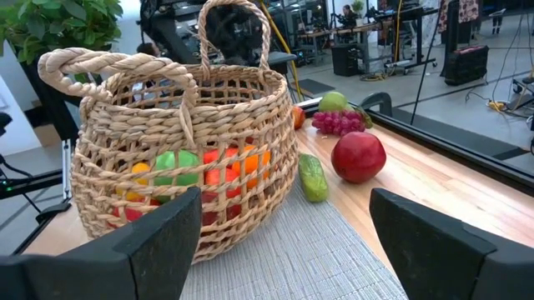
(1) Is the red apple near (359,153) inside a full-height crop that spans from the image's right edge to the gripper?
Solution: yes
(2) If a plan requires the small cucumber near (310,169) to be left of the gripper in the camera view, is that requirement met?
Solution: no
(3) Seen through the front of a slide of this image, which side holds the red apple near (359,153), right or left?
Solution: right
